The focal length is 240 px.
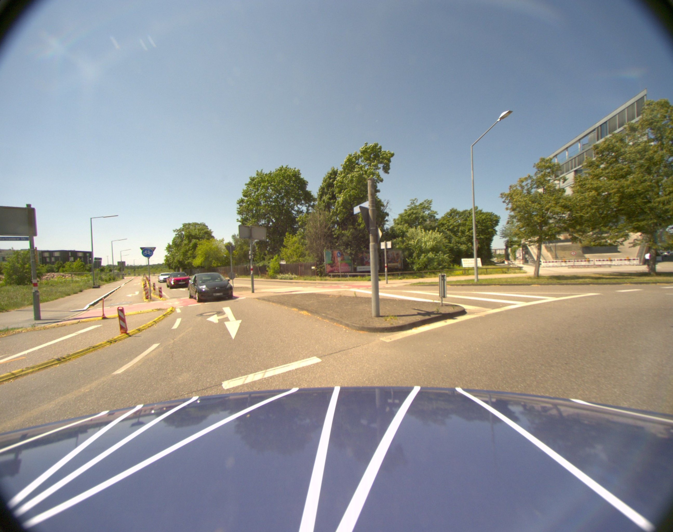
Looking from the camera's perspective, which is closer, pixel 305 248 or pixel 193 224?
pixel 305 248

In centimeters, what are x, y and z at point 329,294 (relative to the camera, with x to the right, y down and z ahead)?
(-48, 152, 1361)

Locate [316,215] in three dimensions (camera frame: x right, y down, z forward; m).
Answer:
(-2.52, -6.11, 27.51)

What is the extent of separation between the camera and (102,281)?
125 ft

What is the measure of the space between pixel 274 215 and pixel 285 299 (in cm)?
3656

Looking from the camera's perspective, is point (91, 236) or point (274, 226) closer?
point (91, 236)

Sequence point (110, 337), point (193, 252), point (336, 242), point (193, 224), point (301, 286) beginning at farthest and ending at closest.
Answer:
point (193, 224) > point (193, 252) > point (336, 242) > point (301, 286) > point (110, 337)

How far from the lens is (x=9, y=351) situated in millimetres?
5863

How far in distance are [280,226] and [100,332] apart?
3708 centimetres

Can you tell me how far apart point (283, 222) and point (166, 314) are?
39098mm

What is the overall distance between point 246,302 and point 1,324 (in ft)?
29.9

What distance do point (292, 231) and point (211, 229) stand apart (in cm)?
2503

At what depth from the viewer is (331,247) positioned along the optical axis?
2849cm

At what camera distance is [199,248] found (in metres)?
53.9

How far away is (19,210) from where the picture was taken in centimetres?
896

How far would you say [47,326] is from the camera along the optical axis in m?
8.66

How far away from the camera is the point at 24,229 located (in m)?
9.10

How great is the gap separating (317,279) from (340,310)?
17610mm

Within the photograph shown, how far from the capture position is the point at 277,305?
976 centimetres

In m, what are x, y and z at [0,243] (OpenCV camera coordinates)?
(-12.49, -0.95, 8.74)

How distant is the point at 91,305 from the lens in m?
13.5

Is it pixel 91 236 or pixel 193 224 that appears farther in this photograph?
pixel 193 224

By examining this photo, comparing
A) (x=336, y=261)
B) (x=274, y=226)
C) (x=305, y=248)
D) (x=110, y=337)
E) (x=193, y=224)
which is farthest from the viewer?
(x=193, y=224)
